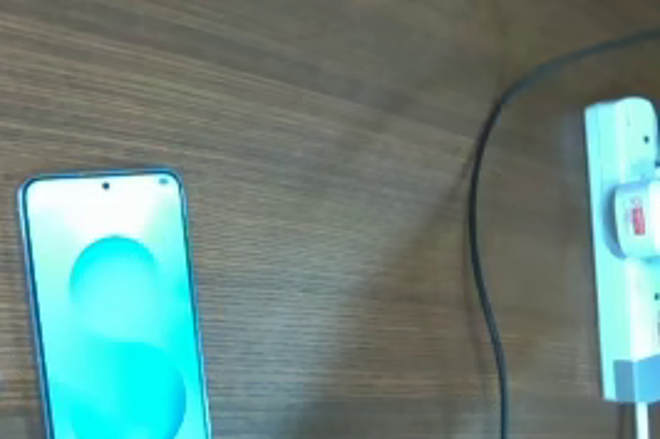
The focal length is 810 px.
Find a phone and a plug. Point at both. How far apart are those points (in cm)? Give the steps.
Phone: pixel (107, 246), depth ≈ 32.9 cm
Plug: pixel (658, 212), depth ≈ 50.1 cm
Difference across the image ≈ 30.3 cm
Depth difference = 50.1 - 32.9 = 17.2 cm
Distance = sqrt(difference across the image^2 + depth difference^2) = sqrt(30.3^2 + 17.2^2) = 34.8 cm
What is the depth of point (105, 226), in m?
0.328
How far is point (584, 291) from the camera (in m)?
0.544
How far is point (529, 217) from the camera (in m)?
0.510
